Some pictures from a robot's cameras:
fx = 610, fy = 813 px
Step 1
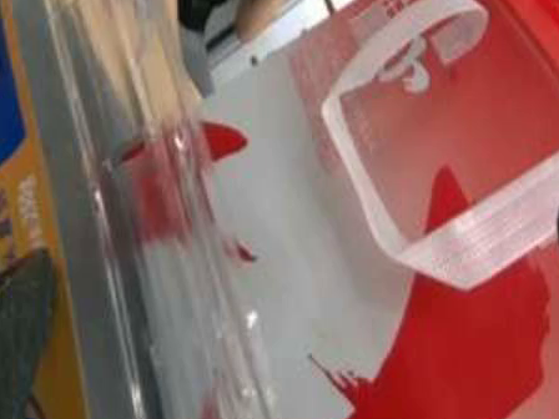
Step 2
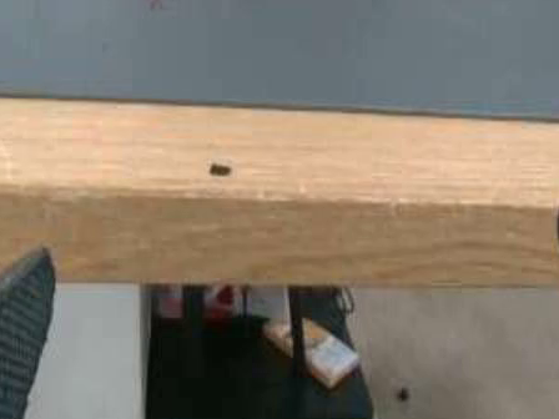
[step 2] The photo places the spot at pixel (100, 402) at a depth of 100.5cm.
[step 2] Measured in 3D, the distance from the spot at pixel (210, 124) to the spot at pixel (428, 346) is 136.1cm.
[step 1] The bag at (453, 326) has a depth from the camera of 29.5cm.
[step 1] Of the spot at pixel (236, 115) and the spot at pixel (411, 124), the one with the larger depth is the spot at pixel (236, 115).
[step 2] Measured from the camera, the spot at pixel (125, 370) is 99.3cm away.
